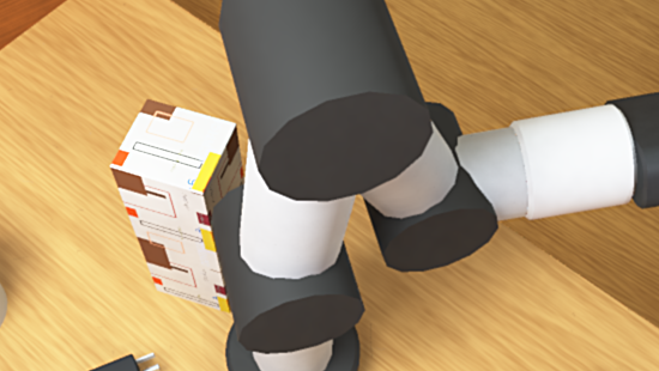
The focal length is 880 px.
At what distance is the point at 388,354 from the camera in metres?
0.753

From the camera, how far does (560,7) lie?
180.6 centimetres

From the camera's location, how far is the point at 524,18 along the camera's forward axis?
179.0 centimetres

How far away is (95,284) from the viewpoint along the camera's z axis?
787 mm

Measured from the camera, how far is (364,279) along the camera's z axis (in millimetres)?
791

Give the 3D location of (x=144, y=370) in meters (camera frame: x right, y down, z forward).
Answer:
(-0.154, 0.154, 0.729)

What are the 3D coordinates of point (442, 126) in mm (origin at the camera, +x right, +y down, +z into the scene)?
(79, -41, 622)

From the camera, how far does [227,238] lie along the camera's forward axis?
1.897 ft

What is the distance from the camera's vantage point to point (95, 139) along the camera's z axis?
0.872 meters

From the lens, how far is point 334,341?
72.2 cm

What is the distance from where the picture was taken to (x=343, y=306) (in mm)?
562
